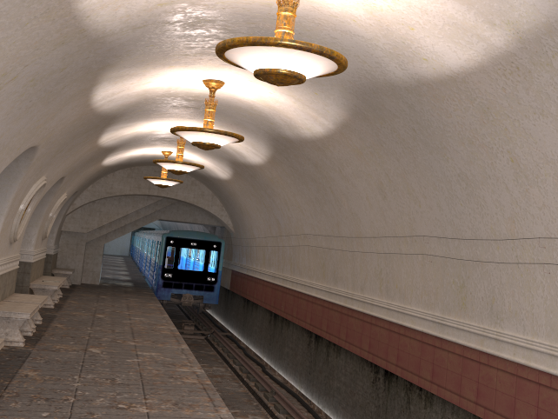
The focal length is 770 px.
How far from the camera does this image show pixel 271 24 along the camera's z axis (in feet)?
24.7

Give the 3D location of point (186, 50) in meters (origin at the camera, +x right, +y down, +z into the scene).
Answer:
(-1.05, -1.80, 8.73)

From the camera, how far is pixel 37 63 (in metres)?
6.75

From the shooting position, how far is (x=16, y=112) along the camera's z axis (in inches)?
307

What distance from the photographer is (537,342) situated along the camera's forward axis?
23.3 ft

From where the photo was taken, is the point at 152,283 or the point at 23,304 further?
the point at 152,283

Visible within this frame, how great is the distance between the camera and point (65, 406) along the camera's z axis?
8.22 meters

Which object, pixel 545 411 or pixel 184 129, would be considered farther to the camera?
pixel 184 129

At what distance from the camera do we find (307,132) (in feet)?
37.8

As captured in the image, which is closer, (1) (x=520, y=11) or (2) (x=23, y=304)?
(1) (x=520, y=11)

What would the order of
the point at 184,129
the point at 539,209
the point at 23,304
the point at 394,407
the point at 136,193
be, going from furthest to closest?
the point at 136,193 → the point at 23,304 → the point at 394,407 → the point at 184,129 → the point at 539,209

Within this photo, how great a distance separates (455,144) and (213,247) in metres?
19.6

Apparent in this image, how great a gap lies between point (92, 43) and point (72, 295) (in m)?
15.3

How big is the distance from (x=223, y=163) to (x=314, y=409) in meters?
6.83

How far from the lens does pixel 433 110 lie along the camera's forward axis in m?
7.61

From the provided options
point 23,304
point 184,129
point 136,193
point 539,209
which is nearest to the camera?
point 539,209

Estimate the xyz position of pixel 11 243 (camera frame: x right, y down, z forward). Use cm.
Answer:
(-452, 57, 1340)

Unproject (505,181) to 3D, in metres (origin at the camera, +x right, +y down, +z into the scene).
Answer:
(2.14, -0.27, 7.19)

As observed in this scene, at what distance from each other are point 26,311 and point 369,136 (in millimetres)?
5999

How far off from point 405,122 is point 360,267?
4.45m

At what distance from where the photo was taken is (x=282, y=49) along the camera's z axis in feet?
17.7

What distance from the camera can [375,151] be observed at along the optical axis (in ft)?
32.3

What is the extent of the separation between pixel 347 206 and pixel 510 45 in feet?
22.3
